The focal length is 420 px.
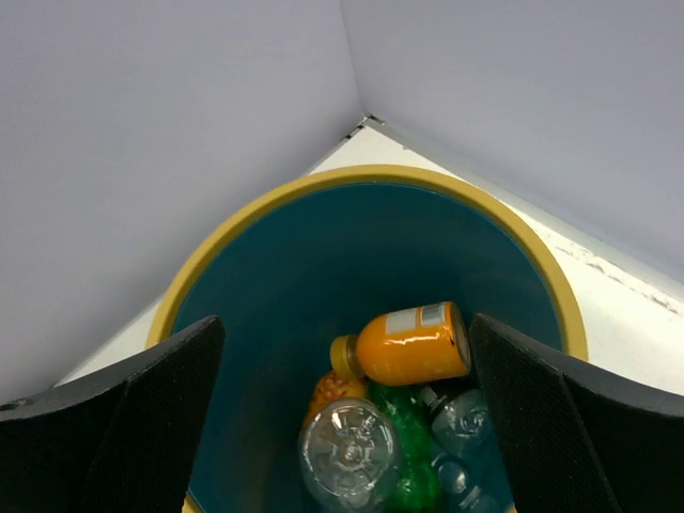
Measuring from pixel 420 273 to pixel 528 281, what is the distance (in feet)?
0.389

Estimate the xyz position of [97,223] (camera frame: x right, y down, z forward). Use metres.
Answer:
(-0.327, -0.051, 0.539)

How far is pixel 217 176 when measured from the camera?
0.624 meters

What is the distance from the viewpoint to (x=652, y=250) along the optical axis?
1.596 ft

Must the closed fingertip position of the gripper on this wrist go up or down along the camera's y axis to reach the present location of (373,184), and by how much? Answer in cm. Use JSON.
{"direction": "up", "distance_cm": 7.2}

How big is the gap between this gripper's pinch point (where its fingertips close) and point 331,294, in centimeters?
22.9

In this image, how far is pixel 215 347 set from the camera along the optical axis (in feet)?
0.458

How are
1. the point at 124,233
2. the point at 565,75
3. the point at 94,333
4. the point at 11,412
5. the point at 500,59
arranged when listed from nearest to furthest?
the point at 11,412 → the point at 565,75 → the point at 500,59 → the point at 124,233 → the point at 94,333

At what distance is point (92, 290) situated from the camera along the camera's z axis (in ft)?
1.934

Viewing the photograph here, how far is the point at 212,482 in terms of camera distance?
0.255 meters

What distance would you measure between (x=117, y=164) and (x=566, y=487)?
0.565 m

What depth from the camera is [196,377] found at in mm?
122

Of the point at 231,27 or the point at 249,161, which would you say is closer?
the point at 231,27

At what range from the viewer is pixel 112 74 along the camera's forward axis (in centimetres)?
45.2

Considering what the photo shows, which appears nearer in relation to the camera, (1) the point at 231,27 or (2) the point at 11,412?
(2) the point at 11,412

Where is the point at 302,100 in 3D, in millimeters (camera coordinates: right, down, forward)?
(-74, -252, 652)

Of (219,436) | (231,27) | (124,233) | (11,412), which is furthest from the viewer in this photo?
(124,233)

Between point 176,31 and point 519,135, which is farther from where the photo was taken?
point 519,135

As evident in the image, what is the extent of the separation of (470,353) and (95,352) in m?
0.538

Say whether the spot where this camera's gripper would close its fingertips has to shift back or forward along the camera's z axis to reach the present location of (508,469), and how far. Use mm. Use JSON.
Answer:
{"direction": "back", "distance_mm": 35}

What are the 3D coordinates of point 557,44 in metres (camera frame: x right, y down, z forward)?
(0.201, -0.213, 0.404)

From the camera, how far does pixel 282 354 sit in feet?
1.202

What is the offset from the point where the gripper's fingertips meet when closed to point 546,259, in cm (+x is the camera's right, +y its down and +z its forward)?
(10.8, -2.0, 7.8)

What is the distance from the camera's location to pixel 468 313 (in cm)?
35.3

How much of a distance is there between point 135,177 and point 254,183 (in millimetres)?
189

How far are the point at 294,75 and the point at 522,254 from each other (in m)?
0.492

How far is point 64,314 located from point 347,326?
43.1cm
